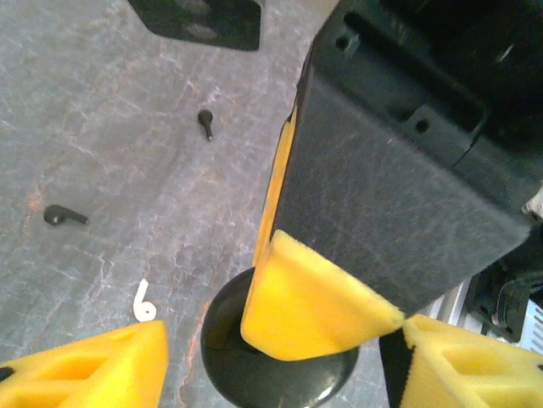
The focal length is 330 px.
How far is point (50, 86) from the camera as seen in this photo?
1.056 ft

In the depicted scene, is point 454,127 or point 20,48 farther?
point 20,48

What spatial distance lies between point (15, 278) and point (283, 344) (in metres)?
0.26

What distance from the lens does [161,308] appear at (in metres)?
0.28

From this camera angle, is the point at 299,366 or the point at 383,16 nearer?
the point at 383,16

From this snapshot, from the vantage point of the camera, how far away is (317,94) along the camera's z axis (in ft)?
0.22

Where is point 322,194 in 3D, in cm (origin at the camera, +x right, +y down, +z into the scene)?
(1.2, -0.2, 7.0)

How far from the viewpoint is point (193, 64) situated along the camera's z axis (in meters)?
0.39

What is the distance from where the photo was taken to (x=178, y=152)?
33.7 cm

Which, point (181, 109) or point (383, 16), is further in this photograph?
point (181, 109)

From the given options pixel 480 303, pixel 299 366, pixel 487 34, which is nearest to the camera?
pixel 487 34

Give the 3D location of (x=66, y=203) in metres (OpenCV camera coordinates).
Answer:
(-0.173, -0.001, 0.285)

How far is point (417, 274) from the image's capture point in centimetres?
7.2

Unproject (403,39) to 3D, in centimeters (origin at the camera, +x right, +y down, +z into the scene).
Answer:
(3.0, -3.6, 7.2)

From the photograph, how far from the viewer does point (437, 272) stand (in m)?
0.07

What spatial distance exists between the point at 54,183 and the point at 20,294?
3.73 inches

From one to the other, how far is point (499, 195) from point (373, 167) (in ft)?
0.10

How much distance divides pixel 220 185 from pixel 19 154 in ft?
0.58

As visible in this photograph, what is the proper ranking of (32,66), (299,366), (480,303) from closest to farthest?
(299,366), (32,66), (480,303)

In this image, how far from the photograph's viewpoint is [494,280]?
393mm

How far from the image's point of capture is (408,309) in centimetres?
7.3

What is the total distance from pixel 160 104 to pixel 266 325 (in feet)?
1.06

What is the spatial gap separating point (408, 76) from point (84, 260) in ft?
0.91
